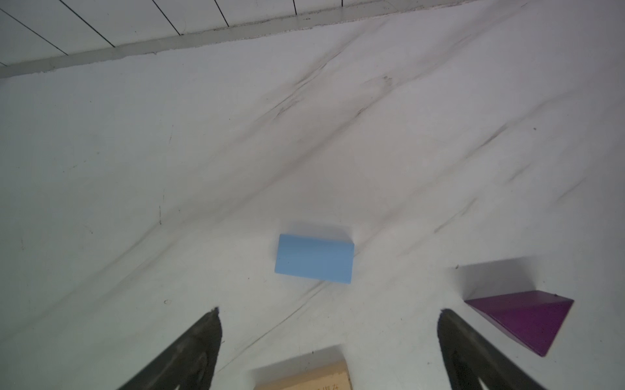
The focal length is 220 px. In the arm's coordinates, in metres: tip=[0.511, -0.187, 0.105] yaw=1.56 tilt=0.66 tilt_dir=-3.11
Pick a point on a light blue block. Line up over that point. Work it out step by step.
Light blue block: pixel (311, 257)
Going straight down, the gripper lands at: (322, 281)
Gap right in the image ≈ -0.007 m
Gap up in the image ≈ 0.018 m
Image right, in the arm's axes = (cos(yaw), sin(yaw)) = (cos(1.56), sin(1.56)) = (0.011, 1.000)
Image up, in the arm's axes = (-sin(yaw), cos(yaw)) = (-1.000, 0.011)
Move = gap right · image right + gap up · image up = -0.007 · (0.011, 1.000) + 0.018 · (-1.000, 0.011) = (-0.018, -0.007) m
New position = tip + move = (0.511, -0.187) + (-0.018, -0.007) = (0.493, -0.194) m
Length of the move = √((-0.018)² + (-0.007)²) = 0.019 m
Lined up already (within 0.02 m)? 0.019 < 0.02, so yes
